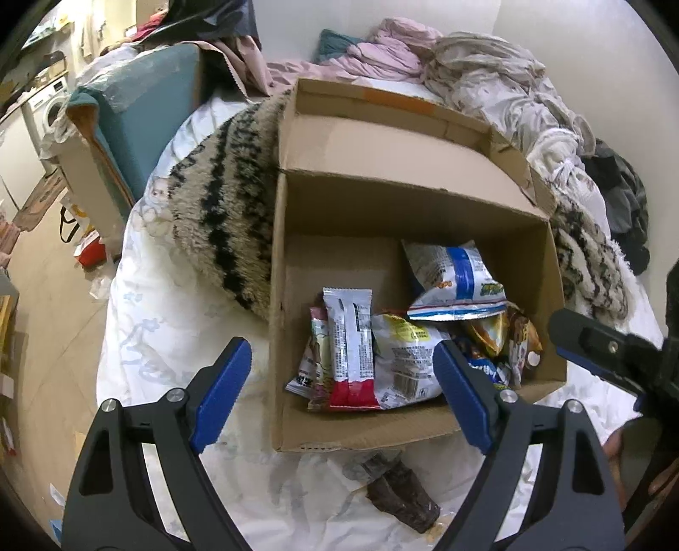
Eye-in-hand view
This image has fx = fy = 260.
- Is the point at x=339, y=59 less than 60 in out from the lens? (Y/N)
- Y
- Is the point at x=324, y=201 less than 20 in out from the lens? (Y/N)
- Y
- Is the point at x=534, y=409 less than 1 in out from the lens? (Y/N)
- N
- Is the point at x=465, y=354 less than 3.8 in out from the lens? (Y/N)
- N
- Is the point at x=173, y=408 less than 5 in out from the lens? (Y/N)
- Y
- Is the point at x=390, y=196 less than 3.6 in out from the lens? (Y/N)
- N
